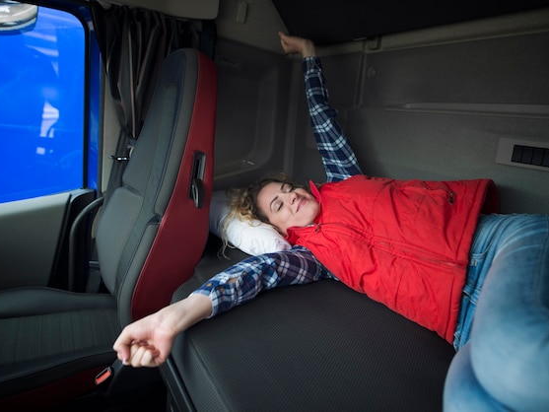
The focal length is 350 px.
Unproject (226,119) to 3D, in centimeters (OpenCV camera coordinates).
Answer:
(-29, -53, 216)

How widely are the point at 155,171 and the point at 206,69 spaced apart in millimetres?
415

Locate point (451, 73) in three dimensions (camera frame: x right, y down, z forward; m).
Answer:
(0.79, -0.59, 1.55)

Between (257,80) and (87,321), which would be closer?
(87,321)

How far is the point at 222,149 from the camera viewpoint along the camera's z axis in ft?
7.23

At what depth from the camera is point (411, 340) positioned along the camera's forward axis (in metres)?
1.04

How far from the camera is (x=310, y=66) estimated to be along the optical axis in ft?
5.94

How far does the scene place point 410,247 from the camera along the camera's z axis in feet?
3.80

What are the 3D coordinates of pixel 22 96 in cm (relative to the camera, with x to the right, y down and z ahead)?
(-117, -51, 166)

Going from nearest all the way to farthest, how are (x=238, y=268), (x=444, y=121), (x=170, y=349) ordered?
(x=170, y=349)
(x=238, y=268)
(x=444, y=121)

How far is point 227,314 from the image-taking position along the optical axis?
106cm

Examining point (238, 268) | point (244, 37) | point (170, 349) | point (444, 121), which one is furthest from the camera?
point (244, 37)

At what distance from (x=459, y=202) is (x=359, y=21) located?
108cm

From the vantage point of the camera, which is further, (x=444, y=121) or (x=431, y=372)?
(x=444, y=121)

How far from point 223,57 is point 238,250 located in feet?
3.56

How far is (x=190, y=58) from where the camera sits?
1.29m

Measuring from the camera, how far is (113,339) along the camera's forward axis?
1254 millimetres

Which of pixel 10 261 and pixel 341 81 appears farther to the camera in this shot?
pixel 341 81

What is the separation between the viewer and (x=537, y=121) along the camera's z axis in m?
1.33

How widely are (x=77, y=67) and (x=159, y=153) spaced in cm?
83

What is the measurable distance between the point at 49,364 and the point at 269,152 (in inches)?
65.4

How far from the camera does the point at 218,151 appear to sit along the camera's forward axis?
7.17 ft

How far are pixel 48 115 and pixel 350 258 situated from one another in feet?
5.16
